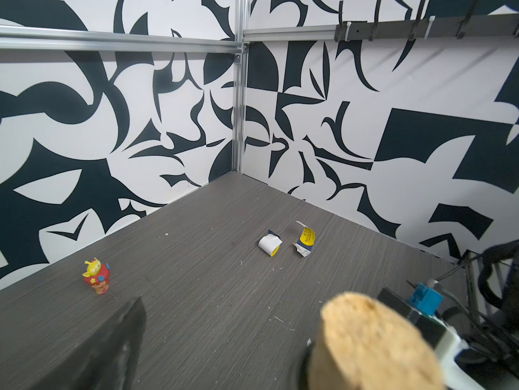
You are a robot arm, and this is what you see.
how far is the cork seen at (377, 341) off the gripper centerline, left or right? [centimetres] Return JSON. Use signs: + is right.
Answer:
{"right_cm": 4.7}
